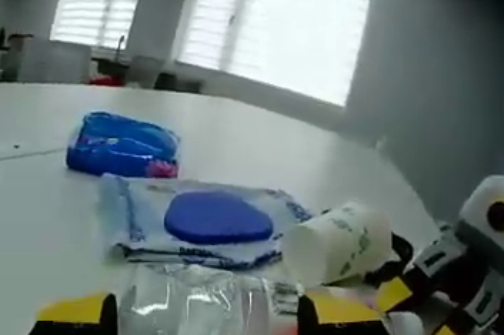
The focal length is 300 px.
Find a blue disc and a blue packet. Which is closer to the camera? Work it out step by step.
Blue disc: pixel (213, 220), depth ≈ 27.2 cm
Blue packet: pixel (122, 146), depth ≈ 35.1 cm
Comparison: 27.2 < 35.1
Closer to the camera: blue disc
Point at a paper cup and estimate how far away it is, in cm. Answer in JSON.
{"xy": [336, 238], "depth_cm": 21.3}
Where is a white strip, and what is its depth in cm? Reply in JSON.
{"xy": [7, 148], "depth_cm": 32.6}
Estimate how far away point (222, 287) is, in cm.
12.5
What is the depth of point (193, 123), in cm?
79.2
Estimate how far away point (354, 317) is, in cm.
8.2
